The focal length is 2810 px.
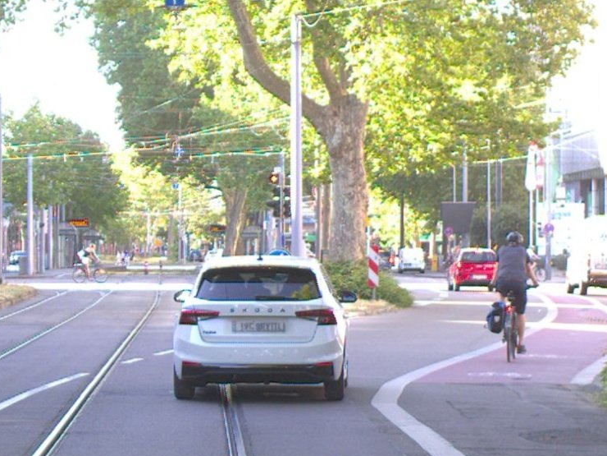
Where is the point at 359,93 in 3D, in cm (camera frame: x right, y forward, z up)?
(140, 7075, 336)

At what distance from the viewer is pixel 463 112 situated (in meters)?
79.8

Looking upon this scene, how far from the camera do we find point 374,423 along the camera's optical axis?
2394 cm

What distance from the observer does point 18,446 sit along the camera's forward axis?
20.6 metres

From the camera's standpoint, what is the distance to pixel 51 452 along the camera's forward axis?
66.8ft

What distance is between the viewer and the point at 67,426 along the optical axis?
23031 mm

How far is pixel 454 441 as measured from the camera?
21.6 m

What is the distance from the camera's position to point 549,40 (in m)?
64.3

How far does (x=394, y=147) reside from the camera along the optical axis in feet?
258

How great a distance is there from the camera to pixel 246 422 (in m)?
23.9
